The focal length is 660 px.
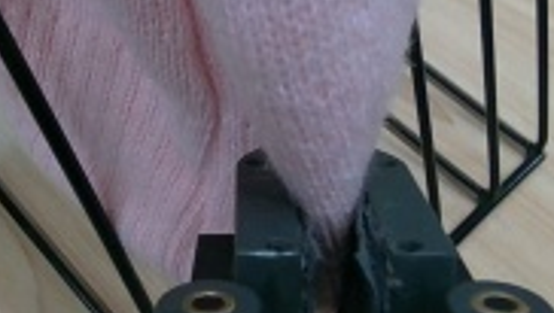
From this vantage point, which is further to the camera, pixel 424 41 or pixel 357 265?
pixel 424 41

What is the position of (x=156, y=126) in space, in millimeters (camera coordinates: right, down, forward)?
(-25, -6, 136)

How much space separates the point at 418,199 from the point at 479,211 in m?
0.150

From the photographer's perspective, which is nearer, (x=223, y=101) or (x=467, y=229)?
(x=223, y=101)

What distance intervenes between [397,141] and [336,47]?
17.3 centimetres

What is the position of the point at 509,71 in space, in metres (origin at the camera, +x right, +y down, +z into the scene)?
(0.095, -0.035, 0.273)

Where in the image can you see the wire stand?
(485, 22)

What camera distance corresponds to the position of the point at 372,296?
0.080 meters

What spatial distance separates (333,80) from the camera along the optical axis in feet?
0.271

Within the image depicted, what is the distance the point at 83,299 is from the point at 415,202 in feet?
0.463

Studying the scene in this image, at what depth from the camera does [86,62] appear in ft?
0.442

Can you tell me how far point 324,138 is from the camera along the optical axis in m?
0.086

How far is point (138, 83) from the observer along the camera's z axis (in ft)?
0.432

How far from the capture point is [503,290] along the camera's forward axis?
0.073 meters

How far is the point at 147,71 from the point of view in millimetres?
123

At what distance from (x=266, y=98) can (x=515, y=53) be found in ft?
0.734

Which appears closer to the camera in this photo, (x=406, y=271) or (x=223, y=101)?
(x=406, y=271)

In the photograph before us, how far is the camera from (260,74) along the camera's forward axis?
0.082 m
